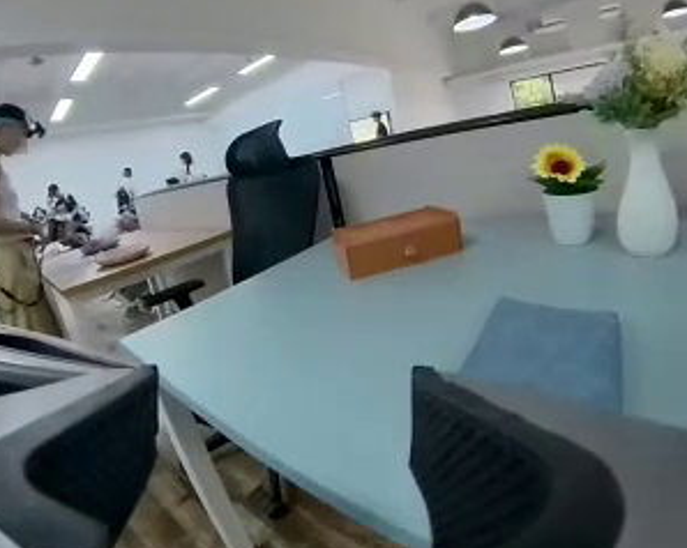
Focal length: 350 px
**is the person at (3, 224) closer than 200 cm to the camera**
yes

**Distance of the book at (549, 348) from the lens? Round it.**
It's 36 cm away.

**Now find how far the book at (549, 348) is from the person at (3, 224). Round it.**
I'd say 159 cm.

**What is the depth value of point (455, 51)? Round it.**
About 525 cm.

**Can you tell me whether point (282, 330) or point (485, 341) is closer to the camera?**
Going with point (485, 341).

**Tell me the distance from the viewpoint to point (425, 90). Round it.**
It's 526 cm away.

